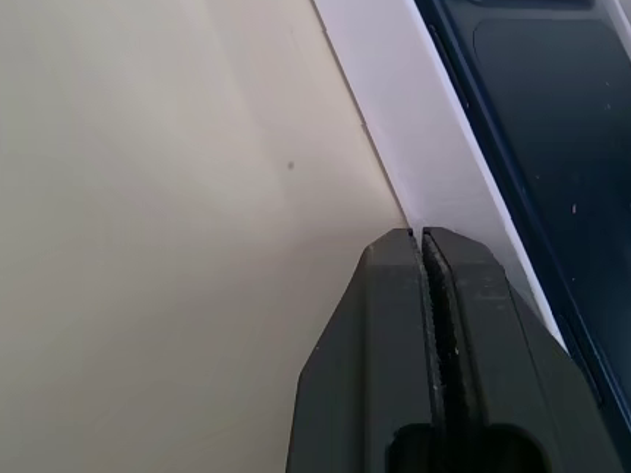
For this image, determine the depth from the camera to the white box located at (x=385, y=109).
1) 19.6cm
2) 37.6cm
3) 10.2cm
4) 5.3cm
3
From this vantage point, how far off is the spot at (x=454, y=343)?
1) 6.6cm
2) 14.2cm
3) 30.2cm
1
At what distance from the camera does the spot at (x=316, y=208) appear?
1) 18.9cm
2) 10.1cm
2
